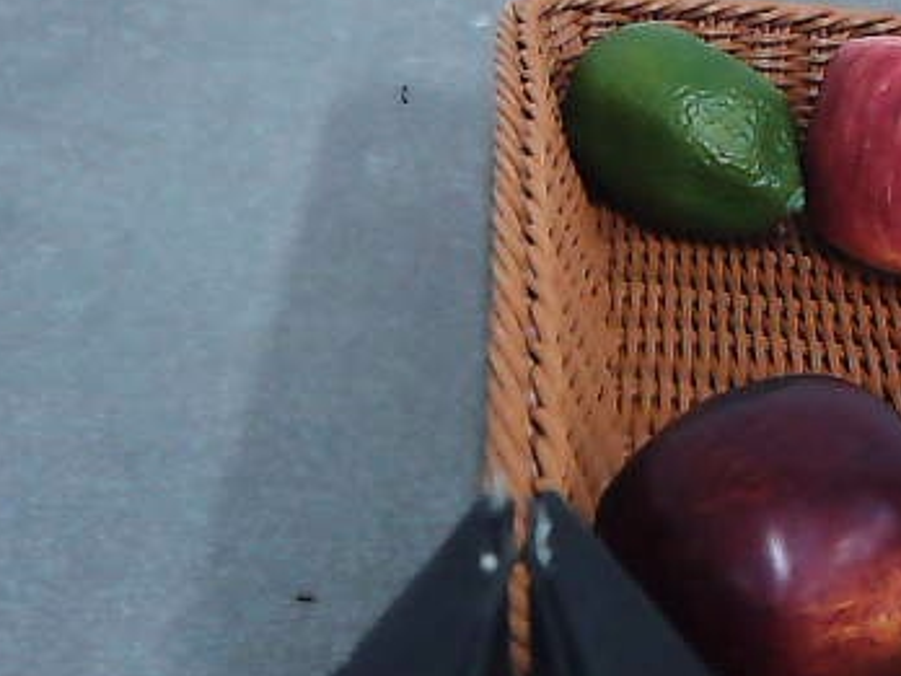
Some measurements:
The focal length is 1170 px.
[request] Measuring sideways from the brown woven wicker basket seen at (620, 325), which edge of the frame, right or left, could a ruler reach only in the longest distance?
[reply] Left.
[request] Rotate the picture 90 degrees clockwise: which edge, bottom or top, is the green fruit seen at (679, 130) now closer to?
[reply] Bottom.
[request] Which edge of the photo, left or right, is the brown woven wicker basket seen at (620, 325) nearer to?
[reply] Right.
